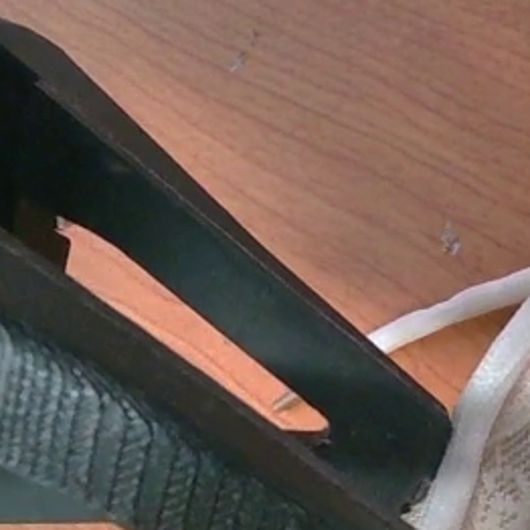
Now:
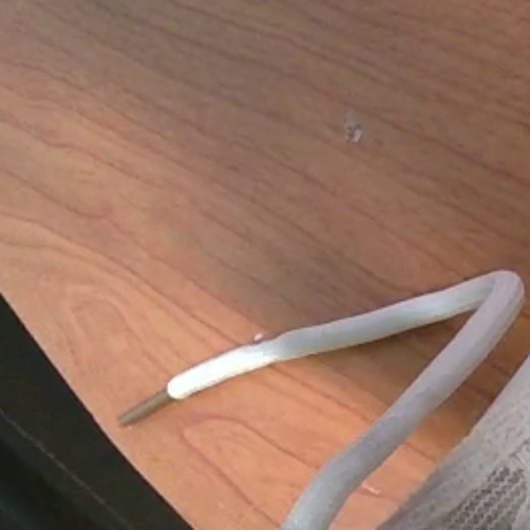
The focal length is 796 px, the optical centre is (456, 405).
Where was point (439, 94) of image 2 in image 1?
out of view
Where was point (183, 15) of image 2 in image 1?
[277, 105]
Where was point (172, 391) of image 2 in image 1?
hidden
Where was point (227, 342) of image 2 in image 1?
hidden
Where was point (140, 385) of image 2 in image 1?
hidden
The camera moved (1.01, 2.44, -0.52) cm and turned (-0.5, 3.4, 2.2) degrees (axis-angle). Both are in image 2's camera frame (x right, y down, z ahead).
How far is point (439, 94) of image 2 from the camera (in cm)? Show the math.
Same point in image 1: out of view, so can't triangulate
Estimated depth ≈ 16.3 cm
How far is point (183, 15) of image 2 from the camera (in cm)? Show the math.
Same point in image 1: (277, 105)
Lens distortion: small
With the camera's turn undone = (277, 105) rotated by (0.5, -3.4, -2.2) degrees = (214, 100)
Parallax in y = 100 - 15 = 85 px
Pixels from centre = 100 - 405 = -305 px
Depth = (focal length * move down - pixels from centre * move ahead) / parallax = (796 * 2.44 - (-305) * (-0.52)) / 85 = (1942.24 - 158.6) / 85 = 1783.64 / 85 = 21.0 cm
